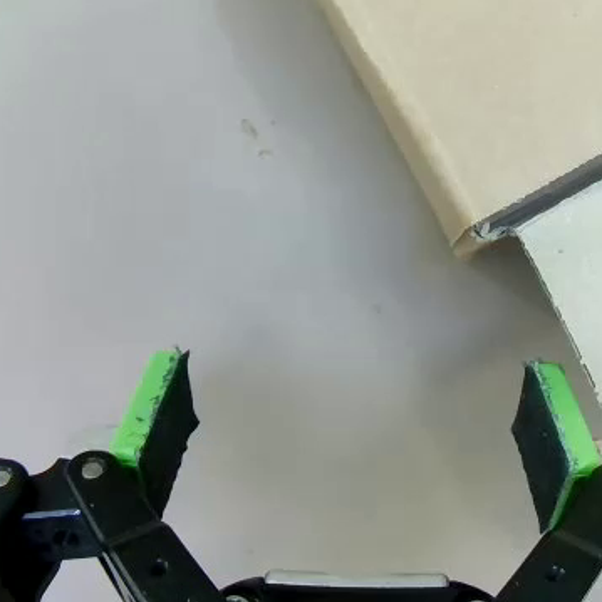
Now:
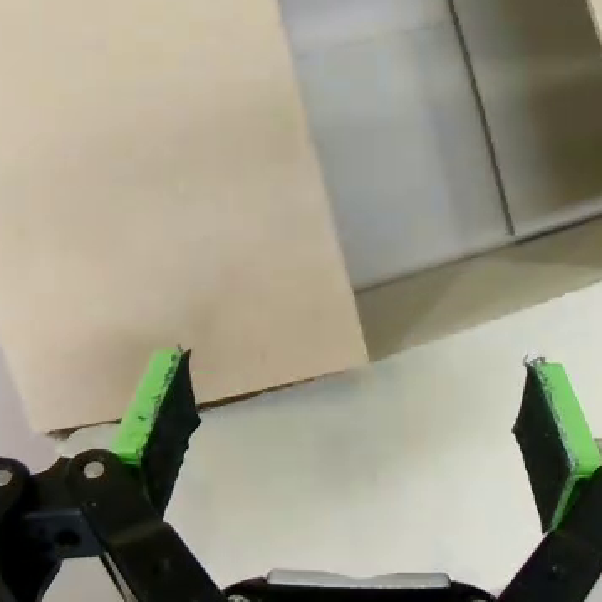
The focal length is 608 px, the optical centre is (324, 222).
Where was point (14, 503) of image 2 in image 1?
on the gripper
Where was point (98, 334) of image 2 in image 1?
[547, 44]
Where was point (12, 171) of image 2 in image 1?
out of view
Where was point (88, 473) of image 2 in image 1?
on the gripper
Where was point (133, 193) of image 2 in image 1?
out of view
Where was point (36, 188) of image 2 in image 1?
out of view
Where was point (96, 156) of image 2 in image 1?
out of view
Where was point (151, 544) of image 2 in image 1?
on the gripper
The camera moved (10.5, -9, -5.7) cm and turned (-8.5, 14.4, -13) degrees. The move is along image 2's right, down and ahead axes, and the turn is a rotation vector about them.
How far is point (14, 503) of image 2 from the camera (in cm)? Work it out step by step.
Match in image 1: it moves with the camera, so can't triangulate
Estimated depth: about 8.3 cm
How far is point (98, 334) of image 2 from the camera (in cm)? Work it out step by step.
Match in image 1: (547, 44)
Lens distortion: too large to triangulate
Estimated depth: about 19.2 cm
